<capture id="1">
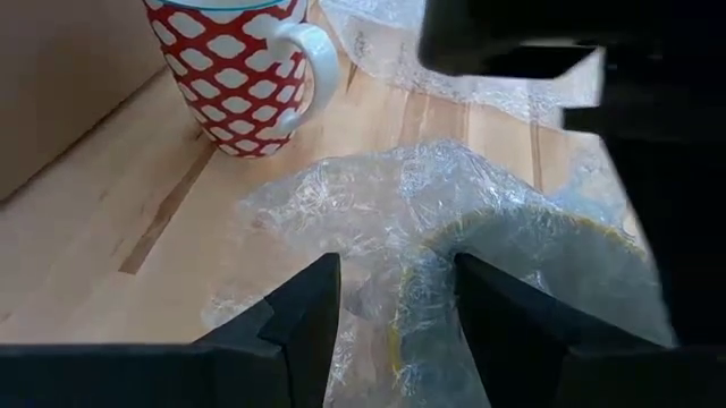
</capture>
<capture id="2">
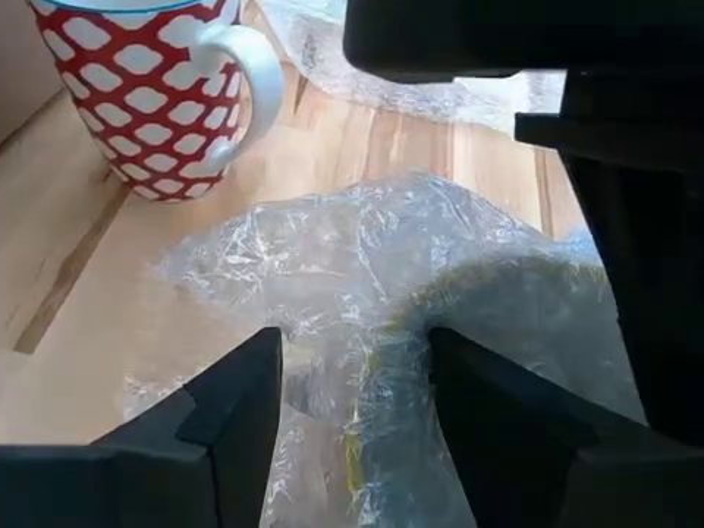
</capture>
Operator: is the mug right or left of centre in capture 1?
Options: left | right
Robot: left
